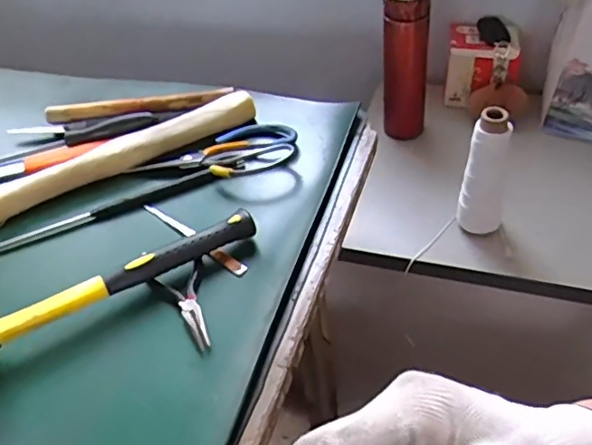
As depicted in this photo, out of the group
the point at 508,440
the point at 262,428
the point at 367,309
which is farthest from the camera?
the point at 367,309

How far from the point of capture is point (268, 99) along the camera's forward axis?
73.6 cm

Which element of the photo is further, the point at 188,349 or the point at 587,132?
the point at 587,132

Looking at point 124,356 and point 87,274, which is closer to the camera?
point 124,356

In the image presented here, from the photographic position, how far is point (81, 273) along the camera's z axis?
0.57 metres

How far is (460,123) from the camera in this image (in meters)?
0.93

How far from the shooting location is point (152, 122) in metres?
0.69

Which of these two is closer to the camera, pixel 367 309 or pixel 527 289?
pixel 527 289

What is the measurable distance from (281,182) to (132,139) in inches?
6.82

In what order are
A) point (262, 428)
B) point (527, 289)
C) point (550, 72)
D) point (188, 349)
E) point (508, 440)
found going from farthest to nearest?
1. point (550, 72)
2. point (527, 289)
3. point (188, 349)
4. point (262, 428)
5. point (508, 440)

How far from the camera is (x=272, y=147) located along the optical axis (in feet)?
2.11

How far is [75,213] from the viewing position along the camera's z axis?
62.7cm

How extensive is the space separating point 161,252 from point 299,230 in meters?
0.13

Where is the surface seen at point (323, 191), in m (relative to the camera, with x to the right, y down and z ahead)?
(0.029, -0.032, 0.606)

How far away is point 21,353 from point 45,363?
0.83 inches

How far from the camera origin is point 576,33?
872mm

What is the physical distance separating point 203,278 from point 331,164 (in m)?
0.20

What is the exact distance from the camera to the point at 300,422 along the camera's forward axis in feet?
4.16

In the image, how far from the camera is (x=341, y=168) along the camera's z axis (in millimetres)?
636

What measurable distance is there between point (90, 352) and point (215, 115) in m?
0.31

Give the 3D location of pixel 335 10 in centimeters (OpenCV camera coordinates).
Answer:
(7.6, -40.8, 110.1)

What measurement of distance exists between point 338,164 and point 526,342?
0.38 meters

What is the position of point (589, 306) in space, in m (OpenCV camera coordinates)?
(0.365, 0.105, 0.698)
